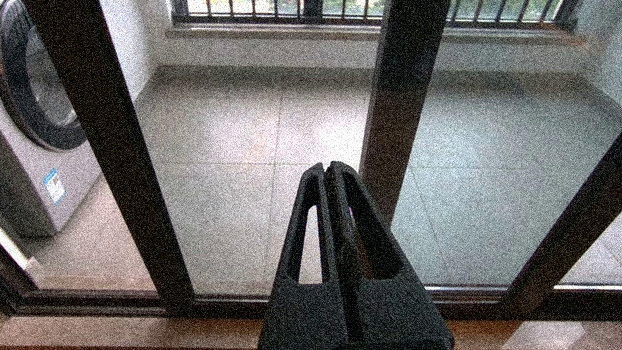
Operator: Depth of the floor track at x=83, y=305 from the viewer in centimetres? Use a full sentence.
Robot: The depth of the floor track at x=83, y=305 is 99.9 centimeters.
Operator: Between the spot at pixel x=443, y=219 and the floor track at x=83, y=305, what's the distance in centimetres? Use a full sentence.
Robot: The distance separating the spot at pixel x=443, y=219 and the floor track at x=83, y=305 is roughly 102.6 centimeters.
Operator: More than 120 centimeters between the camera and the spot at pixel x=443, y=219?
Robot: No.
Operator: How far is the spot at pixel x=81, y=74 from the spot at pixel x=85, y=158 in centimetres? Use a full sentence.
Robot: In the real scene, the spot at pixel x=81, y=74 and the spot at pixel x=85, y=158 are separated by 91.7 centimeters, point to point.
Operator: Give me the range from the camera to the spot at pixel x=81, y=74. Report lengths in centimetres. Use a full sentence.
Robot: The depth of the spot at pixel x=81, y=74 is 51.8 centimeters.
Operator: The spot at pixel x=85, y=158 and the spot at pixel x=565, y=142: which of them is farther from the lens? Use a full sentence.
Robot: Depth comparison of the spot at pixel x=85, y=158 and the spot at pixel x=565, y=142: the farther is the spot at pixel x=85, y=158.
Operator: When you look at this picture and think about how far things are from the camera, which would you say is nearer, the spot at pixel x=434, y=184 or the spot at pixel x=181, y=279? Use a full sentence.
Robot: Comparing the spot at pixel x=434, y=184 and the spot at pixel x=181, y=279, the smaller distance from the camera belongs to the spot at pixel x=434, y=184.
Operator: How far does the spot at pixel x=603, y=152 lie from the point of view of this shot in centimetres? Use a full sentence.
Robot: In this image, the depth of the spot at pixel x=603, y=152 is roughly 65.1 centimeters.
